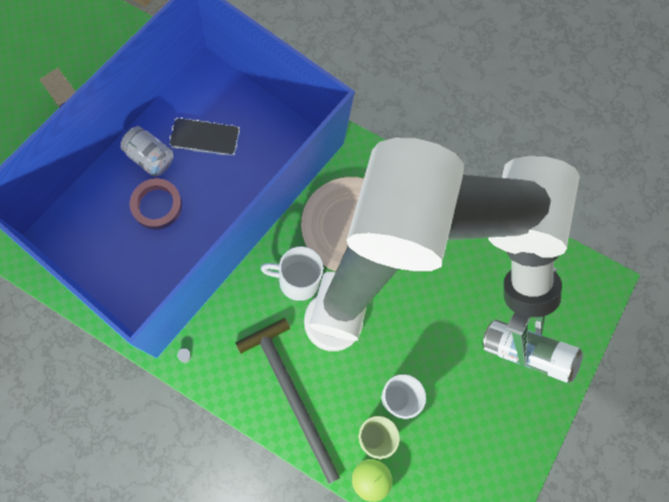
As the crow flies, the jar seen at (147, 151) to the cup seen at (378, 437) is 0.73 m.
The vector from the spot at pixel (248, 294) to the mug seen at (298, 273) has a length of 0.11 m.
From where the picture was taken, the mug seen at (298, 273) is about 1.24 m away.
